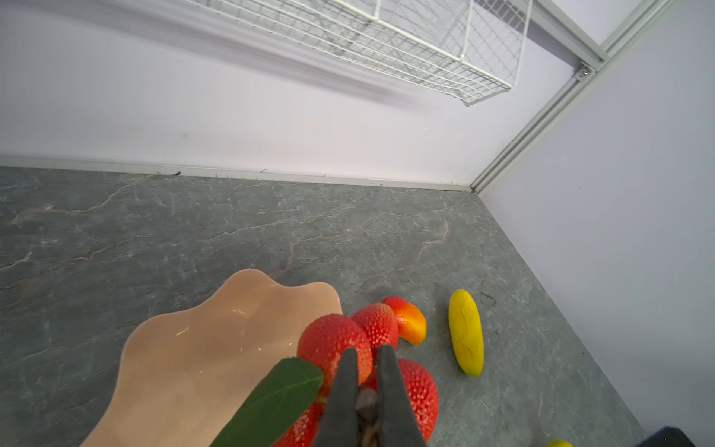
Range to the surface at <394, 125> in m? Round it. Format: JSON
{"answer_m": 0.53}
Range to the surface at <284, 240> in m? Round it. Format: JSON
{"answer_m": 0.40}
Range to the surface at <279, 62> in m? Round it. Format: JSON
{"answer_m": 0.37}
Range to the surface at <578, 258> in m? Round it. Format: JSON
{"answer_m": 0.60}
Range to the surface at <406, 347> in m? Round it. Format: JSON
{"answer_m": 0.39}
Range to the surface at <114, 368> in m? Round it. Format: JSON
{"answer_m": 0.24}
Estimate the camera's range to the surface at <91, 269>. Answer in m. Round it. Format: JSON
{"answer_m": 0.28}
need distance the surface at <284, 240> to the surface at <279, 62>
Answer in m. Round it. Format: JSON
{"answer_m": 0.25}
